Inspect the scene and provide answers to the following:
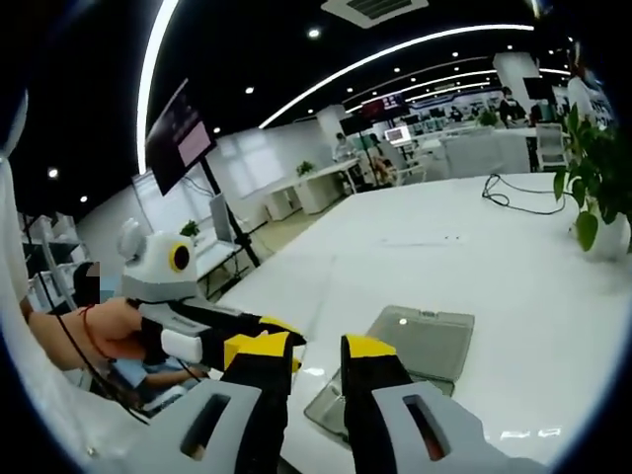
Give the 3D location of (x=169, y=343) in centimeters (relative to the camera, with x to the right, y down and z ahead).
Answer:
(-10.1, 6.9, 10.4)

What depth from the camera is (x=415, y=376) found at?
0.204 m

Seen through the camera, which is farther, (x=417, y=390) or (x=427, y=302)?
(x=427, y=302)

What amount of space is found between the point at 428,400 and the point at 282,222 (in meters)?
4.815

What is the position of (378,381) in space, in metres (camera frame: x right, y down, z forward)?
(0.023, 0.053, 0.064)

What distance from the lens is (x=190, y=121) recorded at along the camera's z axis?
24.26 inches

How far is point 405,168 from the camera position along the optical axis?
212.2cm

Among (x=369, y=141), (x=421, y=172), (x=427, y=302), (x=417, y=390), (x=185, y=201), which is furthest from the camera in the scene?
(x=185, y=201)

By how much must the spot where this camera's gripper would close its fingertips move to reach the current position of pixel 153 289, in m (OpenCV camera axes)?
(-0.139, -0.022, 0.006)

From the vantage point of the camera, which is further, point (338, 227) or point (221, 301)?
point (338, 227)

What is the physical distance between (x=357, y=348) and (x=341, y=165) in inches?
162.49

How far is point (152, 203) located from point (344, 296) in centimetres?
518.6

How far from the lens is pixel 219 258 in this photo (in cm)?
81.9

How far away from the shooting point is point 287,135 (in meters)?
5.683

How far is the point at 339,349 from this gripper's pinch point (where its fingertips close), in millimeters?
254

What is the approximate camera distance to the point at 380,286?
0.449 meters

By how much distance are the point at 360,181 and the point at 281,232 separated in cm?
197.4

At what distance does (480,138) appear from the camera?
727mm

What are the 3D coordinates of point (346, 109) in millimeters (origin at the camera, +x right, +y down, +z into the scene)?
(921, -4159, 5563)

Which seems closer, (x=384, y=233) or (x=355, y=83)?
(x=384, y=233)

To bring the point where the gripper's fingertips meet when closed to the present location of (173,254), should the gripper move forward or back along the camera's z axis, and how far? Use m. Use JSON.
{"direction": "forward", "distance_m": 0.028}

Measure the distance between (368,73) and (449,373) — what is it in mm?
5836

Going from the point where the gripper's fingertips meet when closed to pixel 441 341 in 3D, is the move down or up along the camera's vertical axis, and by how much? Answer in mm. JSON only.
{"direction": "down", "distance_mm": 82}

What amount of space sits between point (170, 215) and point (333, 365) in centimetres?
511.4

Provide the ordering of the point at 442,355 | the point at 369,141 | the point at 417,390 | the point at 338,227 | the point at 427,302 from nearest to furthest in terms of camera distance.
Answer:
the point at 417,390
the point at 442,355
the point at 427,302
the point at 338,227
the point at 369,141

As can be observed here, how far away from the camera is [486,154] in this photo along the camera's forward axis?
0.739m

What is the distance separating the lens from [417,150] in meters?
2.247
